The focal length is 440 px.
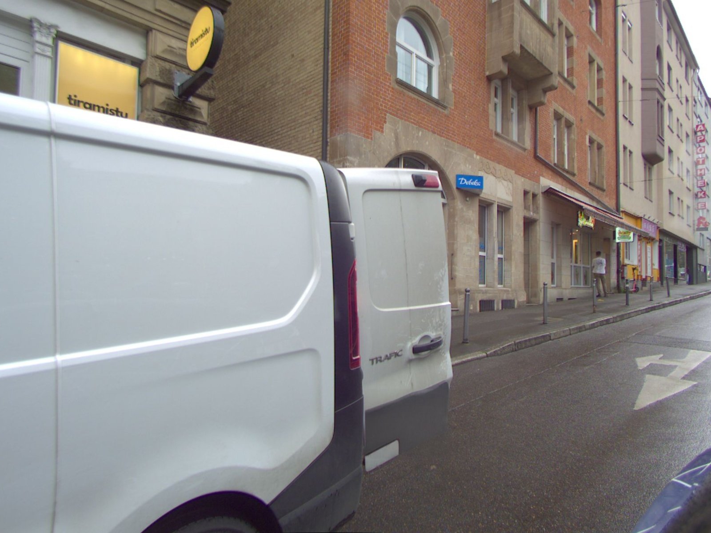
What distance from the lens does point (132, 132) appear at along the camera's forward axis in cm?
135

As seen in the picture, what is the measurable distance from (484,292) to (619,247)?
43.3 feet

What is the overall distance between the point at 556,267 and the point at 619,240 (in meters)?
7.19

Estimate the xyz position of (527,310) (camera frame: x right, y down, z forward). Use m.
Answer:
(4.73, 1.16, 12.49)

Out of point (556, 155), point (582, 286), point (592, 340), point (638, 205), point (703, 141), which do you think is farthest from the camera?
point (703, 141)

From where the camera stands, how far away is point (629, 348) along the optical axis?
26.8 ft

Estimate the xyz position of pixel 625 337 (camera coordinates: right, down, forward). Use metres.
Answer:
(5.59, 1.42, 9.52)

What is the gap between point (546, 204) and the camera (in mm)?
15498

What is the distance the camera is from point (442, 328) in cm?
898

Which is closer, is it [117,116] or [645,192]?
[117,116]

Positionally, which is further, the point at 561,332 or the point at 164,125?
the point at 561,332

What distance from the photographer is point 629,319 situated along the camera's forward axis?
12721mm

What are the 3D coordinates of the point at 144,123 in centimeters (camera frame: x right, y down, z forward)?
(-59, -38, 119)

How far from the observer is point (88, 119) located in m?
1.11

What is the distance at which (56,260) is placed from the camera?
1.16m

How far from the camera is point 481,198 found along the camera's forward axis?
1250cm

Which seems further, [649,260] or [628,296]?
[649,260]

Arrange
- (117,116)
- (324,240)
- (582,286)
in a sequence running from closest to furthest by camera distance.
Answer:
(117,116) → (324,240) → (582,286)

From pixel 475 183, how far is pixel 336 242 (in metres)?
10.5

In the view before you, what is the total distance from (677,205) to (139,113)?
37.1 m

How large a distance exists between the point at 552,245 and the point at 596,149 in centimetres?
695

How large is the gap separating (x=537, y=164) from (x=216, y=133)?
1545cm

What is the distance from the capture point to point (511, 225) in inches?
542
